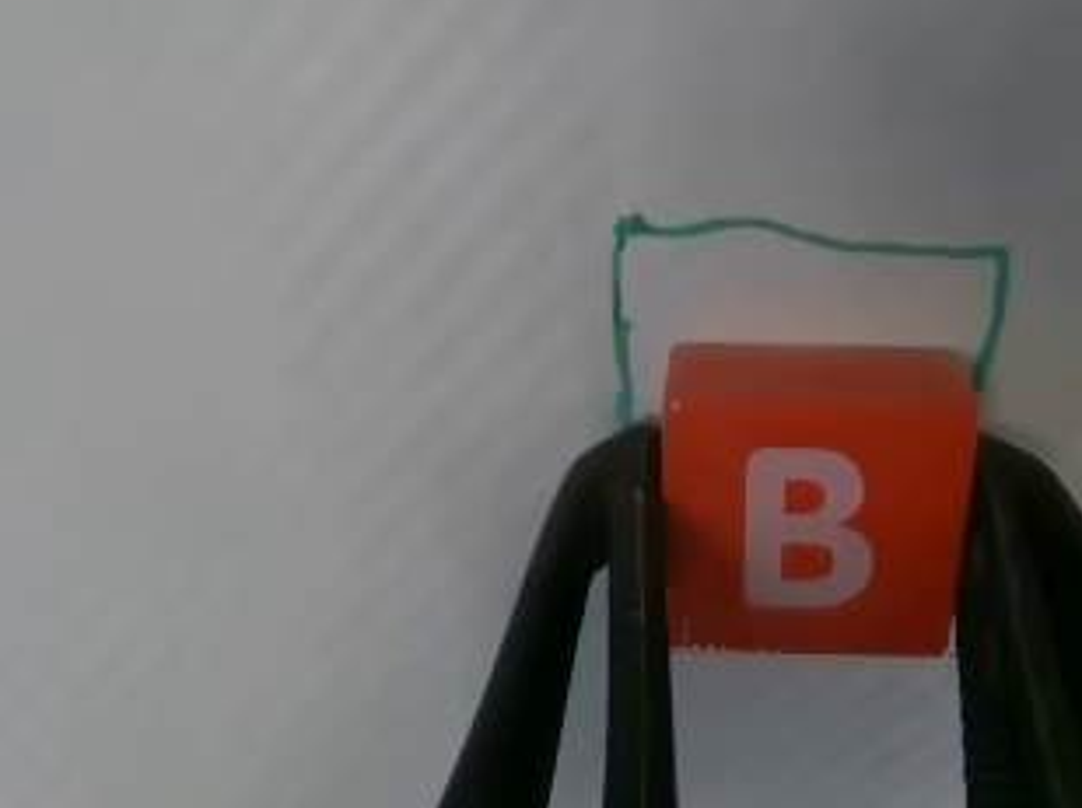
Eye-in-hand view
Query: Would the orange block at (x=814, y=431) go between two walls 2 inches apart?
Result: Yes.
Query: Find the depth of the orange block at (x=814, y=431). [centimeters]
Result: 10.8 centimeters.
